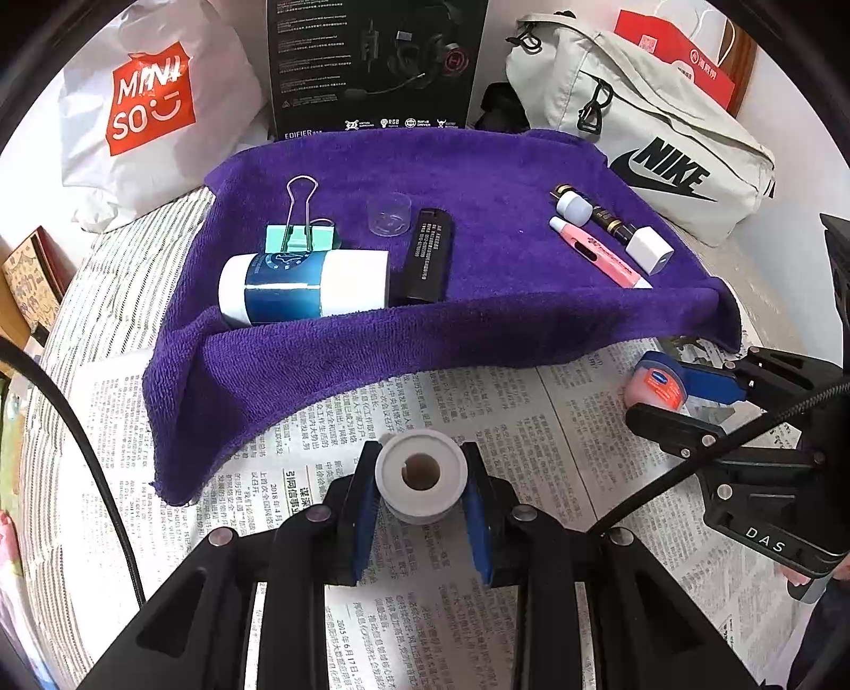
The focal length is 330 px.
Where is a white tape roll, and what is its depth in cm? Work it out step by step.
Location: (396, 473)
Opposite edges: (377, 488), (466, 463)
Apparent size = √((466 − 377)² + (488 − 463)²) = 92 px
Physical size ≈ 2.8 cm
Depth = focal length × physical size ÷ apparent size = 330 × 2.8 ÷ 92 = 10.0 cm
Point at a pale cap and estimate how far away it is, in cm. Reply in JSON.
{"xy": [575, 207], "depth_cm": 20.4}
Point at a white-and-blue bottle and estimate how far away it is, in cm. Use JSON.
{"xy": [303, 287], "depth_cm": 12.2}
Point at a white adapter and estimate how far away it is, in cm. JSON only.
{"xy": [649, 250], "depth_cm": 18.6}
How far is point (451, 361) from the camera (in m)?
0.140
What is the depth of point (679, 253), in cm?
18.3
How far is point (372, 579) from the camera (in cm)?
10.1
